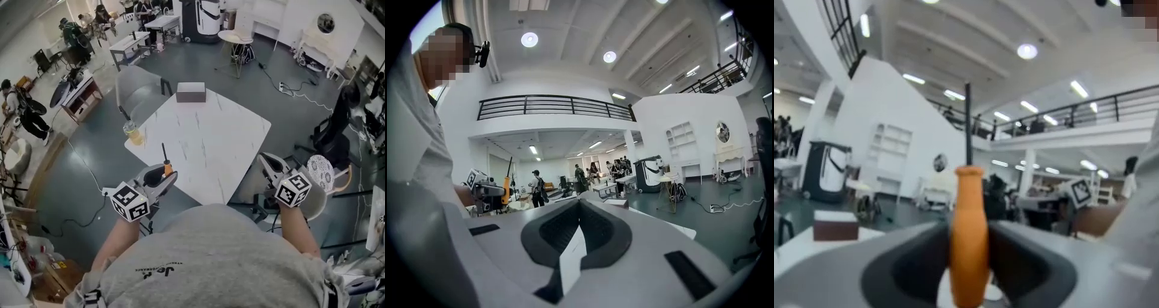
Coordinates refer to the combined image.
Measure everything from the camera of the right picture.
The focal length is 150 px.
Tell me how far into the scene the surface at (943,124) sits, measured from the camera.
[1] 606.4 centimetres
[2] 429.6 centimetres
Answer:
2
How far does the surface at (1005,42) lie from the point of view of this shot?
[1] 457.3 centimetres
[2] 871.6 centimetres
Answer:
1
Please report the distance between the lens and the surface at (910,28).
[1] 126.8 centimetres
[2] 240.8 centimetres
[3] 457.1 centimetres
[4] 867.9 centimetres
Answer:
3
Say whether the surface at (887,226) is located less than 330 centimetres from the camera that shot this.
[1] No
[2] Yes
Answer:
2
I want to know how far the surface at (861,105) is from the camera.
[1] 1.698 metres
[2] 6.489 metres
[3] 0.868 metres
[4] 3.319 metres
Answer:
4
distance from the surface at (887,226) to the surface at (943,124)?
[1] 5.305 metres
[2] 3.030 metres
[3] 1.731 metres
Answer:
2
